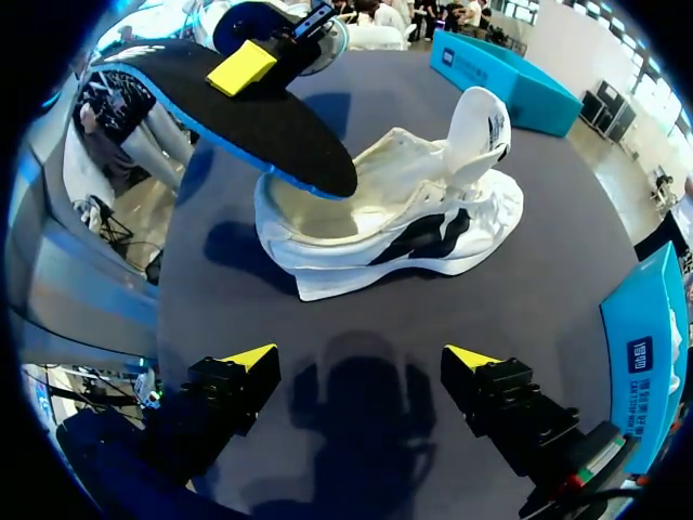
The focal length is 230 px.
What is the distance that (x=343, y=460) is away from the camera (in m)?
0.16

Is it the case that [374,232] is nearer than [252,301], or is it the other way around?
[374,232]

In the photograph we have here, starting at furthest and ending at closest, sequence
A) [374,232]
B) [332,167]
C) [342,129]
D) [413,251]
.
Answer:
[342,129], [413,251], [374,232], [332,167]

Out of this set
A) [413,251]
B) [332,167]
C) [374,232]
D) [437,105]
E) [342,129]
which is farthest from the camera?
[437,105]

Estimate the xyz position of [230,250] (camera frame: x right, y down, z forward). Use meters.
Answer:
(-0.161, -0.019, 0.246)

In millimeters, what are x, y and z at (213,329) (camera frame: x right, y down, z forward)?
(-166, 71, 210)

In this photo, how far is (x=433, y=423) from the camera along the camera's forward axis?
17.6 centimetres

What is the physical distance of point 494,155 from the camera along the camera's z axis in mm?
98

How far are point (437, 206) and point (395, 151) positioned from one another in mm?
57

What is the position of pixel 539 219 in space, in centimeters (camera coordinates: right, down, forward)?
(27.0, -7.1, 26.2)

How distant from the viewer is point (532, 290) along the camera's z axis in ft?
0.73

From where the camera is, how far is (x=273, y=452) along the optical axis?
0.16 m

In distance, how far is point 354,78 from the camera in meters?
0.42

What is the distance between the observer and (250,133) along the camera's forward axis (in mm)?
83

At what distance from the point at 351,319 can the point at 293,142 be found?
0.538 ft

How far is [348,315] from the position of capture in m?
0.22

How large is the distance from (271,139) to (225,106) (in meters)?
0.03

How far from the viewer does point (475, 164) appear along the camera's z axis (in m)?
0.11

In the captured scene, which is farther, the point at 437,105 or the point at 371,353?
the point at 437,105

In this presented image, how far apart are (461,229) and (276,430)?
26.3 centimetres

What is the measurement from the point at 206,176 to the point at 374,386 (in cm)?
39.9

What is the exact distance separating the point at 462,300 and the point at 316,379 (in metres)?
0.17

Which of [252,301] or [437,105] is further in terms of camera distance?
[437,105]
